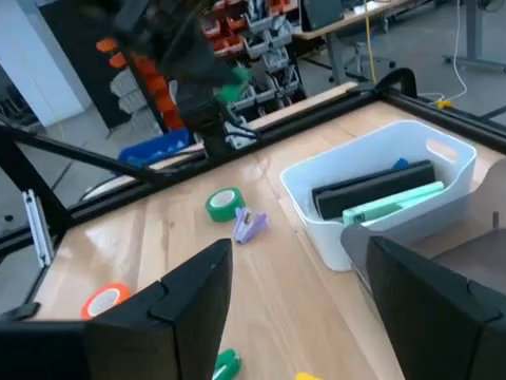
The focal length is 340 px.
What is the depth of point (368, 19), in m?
2.259
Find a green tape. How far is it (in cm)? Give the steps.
Pixel: (224, 202)
Edge pixels: (209, 213), (241, 197)
Apparent span = sqrt((241 - 209)**2 + (213 - 197)**2) = 36 px
Actual span ~ 5.7 cm
Depth = focal length * actual span / apparent span = 340 * 5.7 / 36 = 53.8 cm
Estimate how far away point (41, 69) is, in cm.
439.9
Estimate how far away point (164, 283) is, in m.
0.073
